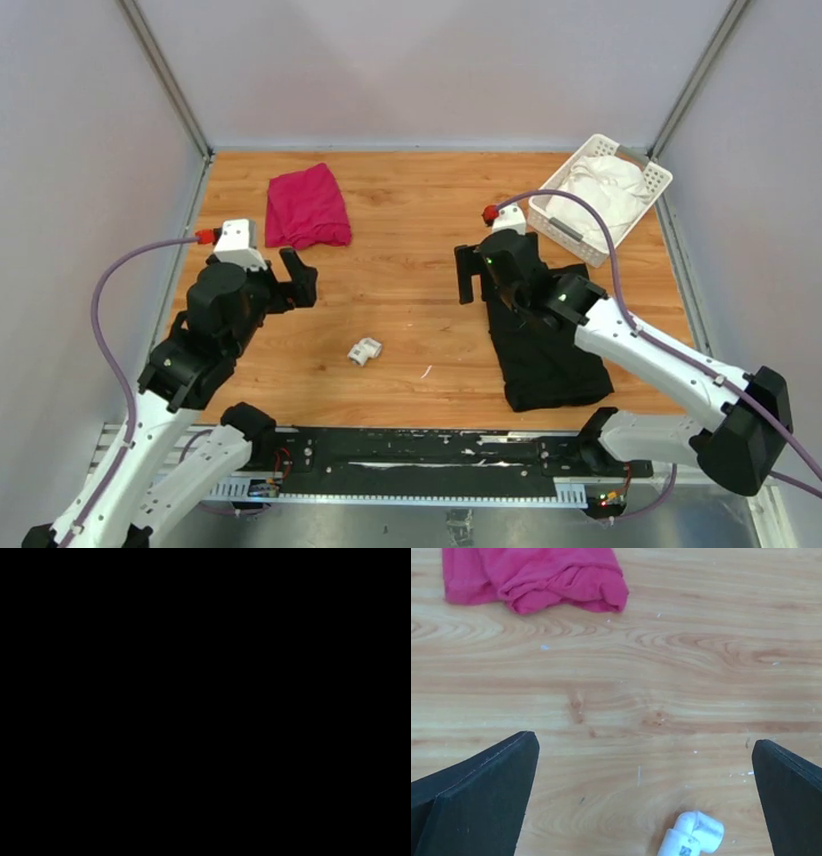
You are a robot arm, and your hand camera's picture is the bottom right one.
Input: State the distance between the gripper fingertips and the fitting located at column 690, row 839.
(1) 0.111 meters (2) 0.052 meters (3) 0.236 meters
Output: 3
